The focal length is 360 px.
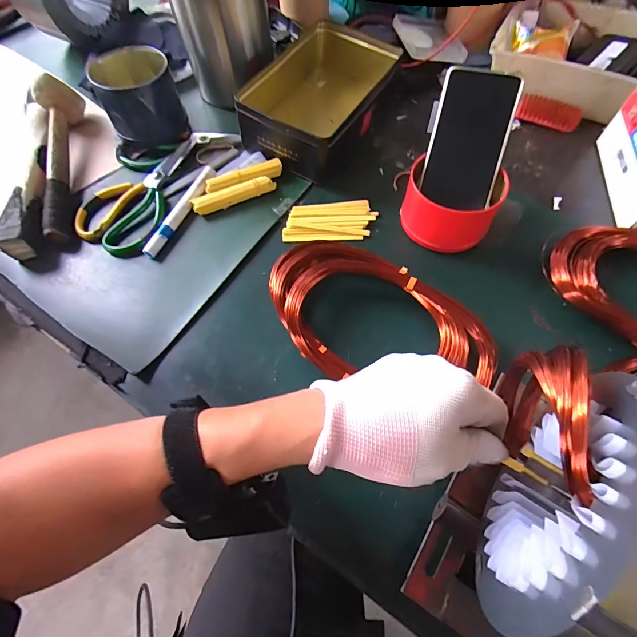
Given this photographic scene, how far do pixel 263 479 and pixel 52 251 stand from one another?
0.391 meters

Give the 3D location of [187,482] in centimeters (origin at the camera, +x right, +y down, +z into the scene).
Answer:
(-7.6, 9.6, 21.2)

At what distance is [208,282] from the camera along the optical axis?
0.417m

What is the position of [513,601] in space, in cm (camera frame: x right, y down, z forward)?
(9.6, 14.0, 18.0)

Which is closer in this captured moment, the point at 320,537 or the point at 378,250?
the point at 320,537

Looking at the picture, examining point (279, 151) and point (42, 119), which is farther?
point (42, 119)

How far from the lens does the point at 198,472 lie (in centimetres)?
21.7

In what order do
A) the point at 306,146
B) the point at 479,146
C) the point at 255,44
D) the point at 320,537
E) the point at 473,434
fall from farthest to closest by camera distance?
the point at 255,44 > the point at 306,146 > the point at 479,146 > the point at 320,537 > the point at 473,434

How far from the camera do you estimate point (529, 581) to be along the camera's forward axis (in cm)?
17.6

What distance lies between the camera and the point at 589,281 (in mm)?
383

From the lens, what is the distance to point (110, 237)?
0.445 meters

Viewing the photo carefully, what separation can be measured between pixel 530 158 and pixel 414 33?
0.916ft

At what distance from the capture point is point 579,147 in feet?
1.657

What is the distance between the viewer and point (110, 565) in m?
0.920

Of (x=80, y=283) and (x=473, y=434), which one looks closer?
(x=473, y=434)

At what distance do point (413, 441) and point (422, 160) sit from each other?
12.86 inches

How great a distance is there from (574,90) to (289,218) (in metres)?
0.439

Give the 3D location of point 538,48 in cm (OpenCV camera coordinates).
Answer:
(31.6, -38.7, 52.2)

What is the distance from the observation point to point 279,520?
9.88 inches

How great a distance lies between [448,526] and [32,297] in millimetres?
485

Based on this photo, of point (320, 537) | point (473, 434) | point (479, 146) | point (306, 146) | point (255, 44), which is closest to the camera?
point (473, 434)

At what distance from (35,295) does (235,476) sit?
368 millimetres

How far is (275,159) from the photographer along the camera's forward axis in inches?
18.51
